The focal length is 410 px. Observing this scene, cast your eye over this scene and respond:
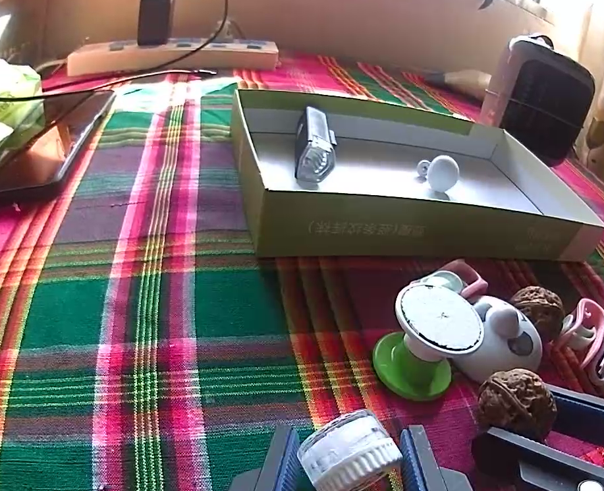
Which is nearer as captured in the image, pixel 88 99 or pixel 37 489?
pixel 37 489

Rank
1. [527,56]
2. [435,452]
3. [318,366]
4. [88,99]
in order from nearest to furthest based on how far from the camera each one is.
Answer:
[435,452]
[318,366]
[88,99]
[527,56]

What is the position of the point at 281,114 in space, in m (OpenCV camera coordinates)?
(-0.016, -0.097, 0.289)

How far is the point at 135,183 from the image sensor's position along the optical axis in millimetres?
225

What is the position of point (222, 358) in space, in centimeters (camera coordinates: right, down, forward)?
(-3.0, 4.0, 14.2)

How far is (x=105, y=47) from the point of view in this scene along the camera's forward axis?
41.8cm

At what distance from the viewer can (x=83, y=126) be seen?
260 millimetres

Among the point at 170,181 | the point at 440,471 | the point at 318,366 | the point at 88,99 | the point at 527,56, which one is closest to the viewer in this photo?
the point at 440,471

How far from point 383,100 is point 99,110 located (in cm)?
30.3

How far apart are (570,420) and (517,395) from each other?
3.1cm

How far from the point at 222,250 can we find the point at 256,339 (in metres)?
0.052

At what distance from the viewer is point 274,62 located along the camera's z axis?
1.484 ft

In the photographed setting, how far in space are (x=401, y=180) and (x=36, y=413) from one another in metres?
0.250

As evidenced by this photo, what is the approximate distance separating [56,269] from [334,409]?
5.44 inches

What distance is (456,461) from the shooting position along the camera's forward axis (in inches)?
4.75

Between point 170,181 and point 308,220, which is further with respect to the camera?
point 170,181

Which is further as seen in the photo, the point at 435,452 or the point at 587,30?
the point at 587,30

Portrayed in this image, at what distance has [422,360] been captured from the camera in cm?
14.0

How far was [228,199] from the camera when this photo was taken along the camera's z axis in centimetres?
22.2

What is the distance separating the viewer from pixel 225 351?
0.145 m

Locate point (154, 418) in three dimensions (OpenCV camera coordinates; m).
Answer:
(-0.050, 0.054, 0.119)

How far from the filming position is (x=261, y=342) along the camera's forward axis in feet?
0.495

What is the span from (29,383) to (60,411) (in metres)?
0.019
